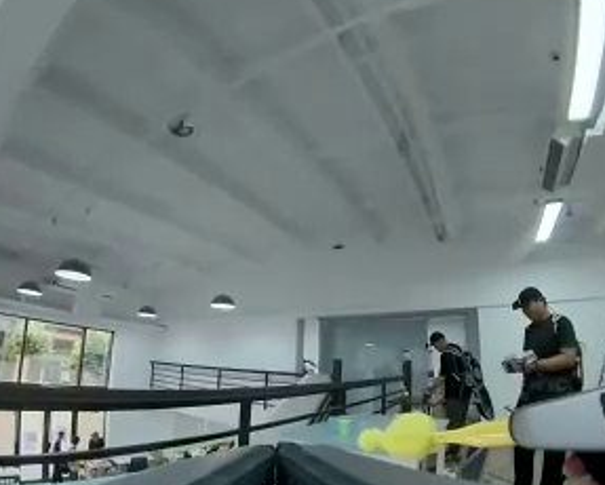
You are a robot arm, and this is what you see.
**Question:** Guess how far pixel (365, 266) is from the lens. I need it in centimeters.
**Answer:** 616.2cm.

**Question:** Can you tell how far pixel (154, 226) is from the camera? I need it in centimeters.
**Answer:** 536.9cm.

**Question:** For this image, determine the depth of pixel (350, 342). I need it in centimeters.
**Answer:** 624.9cm.

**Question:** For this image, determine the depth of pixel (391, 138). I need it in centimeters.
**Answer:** 324.3cm.

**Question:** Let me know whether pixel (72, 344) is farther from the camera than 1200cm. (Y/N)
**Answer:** N.

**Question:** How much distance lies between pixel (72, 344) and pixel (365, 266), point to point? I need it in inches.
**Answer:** 251.9in.

